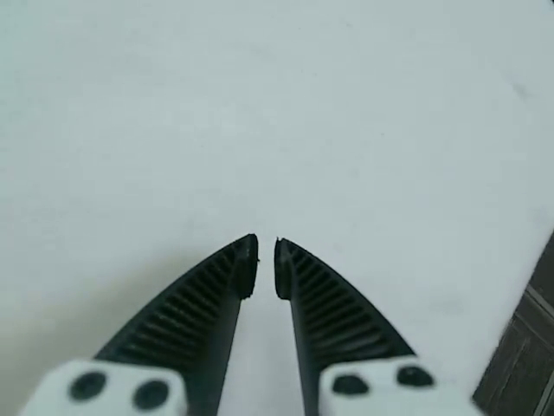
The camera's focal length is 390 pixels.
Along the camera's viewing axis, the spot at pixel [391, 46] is 236mm out.
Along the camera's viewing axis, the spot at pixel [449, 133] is 242mm out.
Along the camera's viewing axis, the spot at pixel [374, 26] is 233mm out.
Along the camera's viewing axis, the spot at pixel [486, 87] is 258mm out.
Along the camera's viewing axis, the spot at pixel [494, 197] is 247mm out.
